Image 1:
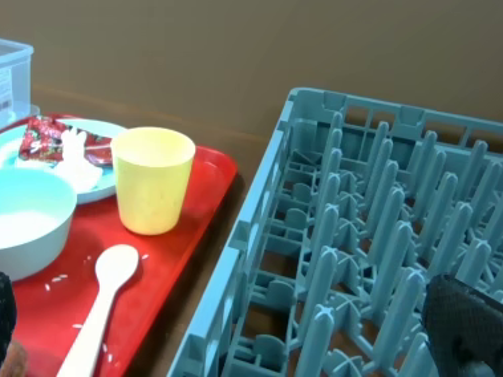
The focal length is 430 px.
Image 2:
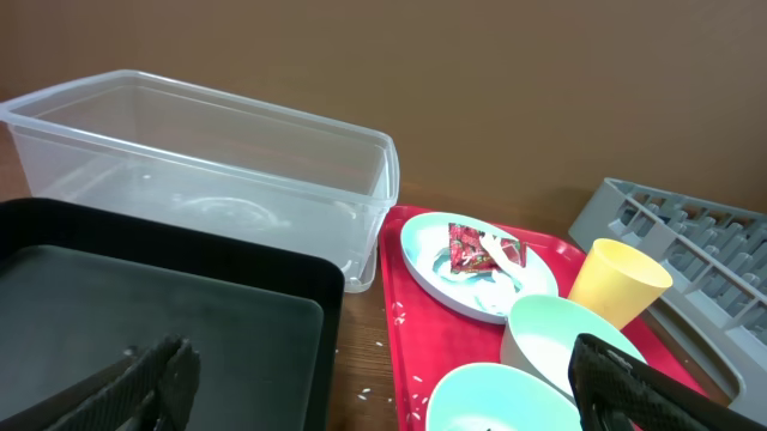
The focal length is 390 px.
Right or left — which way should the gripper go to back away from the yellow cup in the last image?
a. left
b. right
a. left

